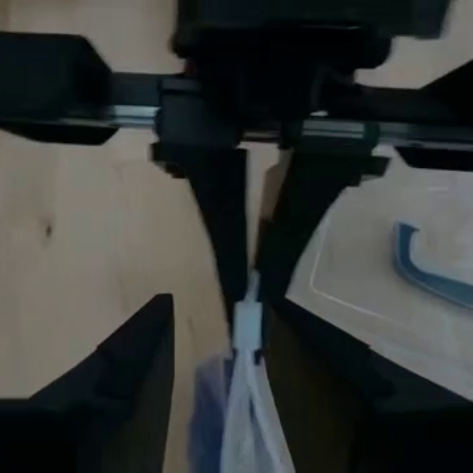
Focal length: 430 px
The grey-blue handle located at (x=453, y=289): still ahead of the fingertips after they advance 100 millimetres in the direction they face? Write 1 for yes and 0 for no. 1
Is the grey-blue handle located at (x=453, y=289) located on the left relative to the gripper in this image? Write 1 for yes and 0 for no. 0
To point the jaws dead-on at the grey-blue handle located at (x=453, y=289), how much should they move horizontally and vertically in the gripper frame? 173 millimetres to the right, 76 millimetres down
